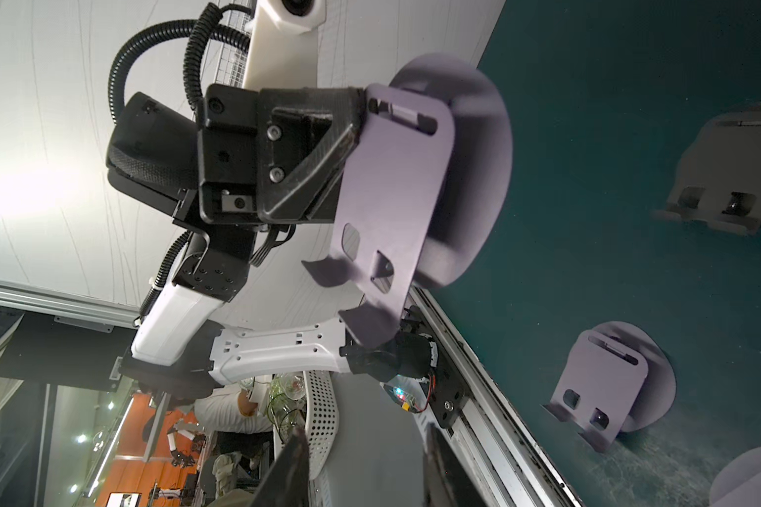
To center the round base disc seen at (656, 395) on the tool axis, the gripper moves 23.1 cm right and 12.4 cm down.
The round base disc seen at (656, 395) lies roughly 29.3 cm from the fingertips.
